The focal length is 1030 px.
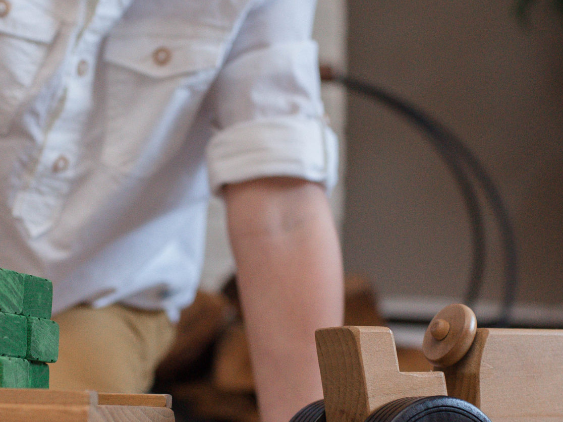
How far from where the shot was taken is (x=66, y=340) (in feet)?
3.55

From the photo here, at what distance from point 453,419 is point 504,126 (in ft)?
6.55

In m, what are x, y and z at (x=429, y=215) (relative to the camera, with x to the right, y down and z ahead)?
(0.34, 0.01, 2.43)

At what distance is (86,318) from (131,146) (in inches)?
8.0

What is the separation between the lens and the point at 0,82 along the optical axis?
980mm

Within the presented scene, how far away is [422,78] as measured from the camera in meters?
2.48

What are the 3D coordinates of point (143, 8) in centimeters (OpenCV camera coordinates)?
(-14, -20, 103)

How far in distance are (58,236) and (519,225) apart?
1635 mm

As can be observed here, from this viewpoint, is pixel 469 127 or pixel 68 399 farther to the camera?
pixel 469 127

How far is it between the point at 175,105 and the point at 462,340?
48cm

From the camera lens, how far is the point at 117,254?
1.11 metres

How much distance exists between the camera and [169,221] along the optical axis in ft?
3.76

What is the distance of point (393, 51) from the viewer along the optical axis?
246cm

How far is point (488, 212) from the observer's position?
2.47m

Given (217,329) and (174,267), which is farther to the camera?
(217,329)

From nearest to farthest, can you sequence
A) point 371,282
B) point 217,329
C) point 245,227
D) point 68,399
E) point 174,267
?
point 68,399, point 245,227, point 174,267, point 217,329, point 371,282

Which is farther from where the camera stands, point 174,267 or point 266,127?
point 174,267

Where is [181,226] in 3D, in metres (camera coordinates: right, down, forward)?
(-0.11, 0.02, 1.17)

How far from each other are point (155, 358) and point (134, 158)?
11.1 inches

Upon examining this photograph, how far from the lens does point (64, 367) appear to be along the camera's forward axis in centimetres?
106

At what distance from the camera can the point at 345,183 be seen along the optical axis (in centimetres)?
232

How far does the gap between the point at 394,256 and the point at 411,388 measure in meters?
1.81

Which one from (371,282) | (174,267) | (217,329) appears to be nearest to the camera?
(174,267)
